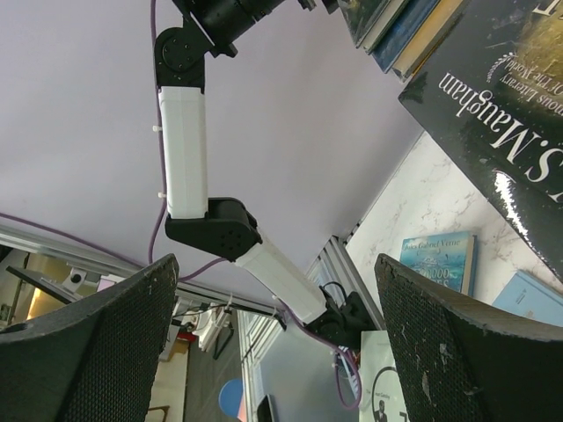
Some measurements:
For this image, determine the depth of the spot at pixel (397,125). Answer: 32.7 inches.
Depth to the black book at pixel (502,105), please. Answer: 4.6 inches.
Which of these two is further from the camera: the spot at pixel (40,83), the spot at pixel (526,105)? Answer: The spot at pixel (40,83).
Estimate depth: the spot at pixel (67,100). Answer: 26.7 inches.
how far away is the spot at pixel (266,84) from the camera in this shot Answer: 28.9 inches.
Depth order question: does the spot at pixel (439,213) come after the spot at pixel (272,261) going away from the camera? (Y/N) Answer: Y.
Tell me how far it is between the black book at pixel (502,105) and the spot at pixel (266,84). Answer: 26.4 inches.
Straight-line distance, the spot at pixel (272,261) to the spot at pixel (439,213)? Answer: 13.0 inches.
